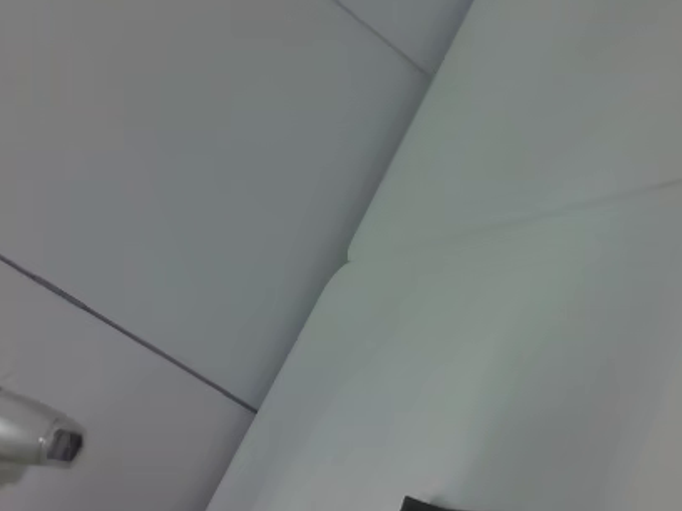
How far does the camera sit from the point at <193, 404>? Its depth is about 91 cm.
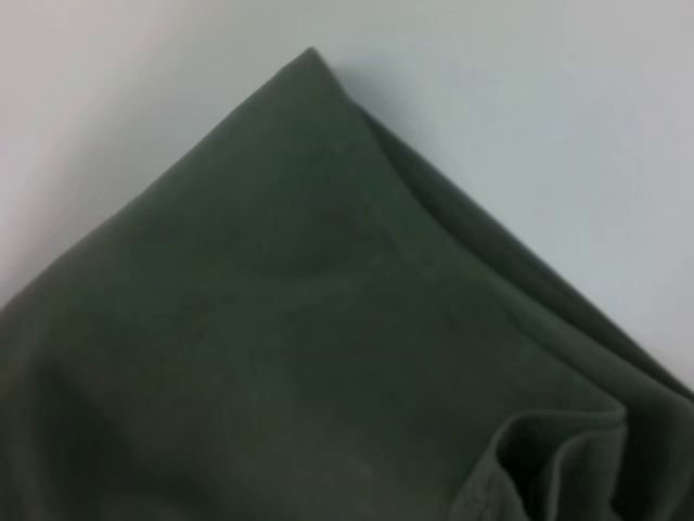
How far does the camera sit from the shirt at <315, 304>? Its depth is about 27 cm.
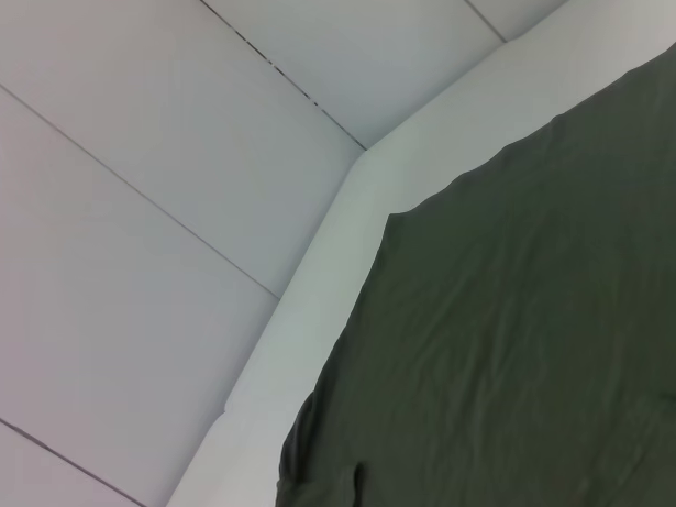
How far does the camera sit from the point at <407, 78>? Its depth is about 116 cm.
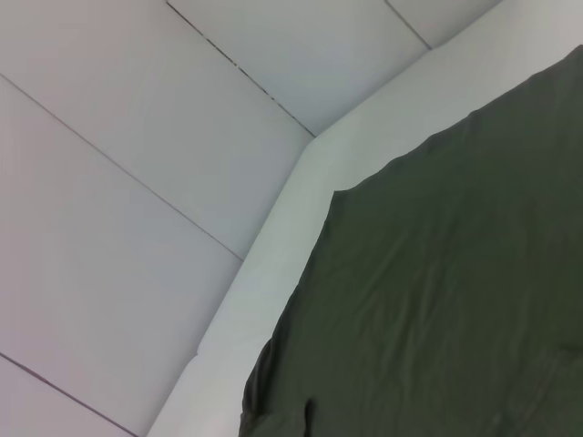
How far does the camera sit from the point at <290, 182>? Its depth is about 123 cm.
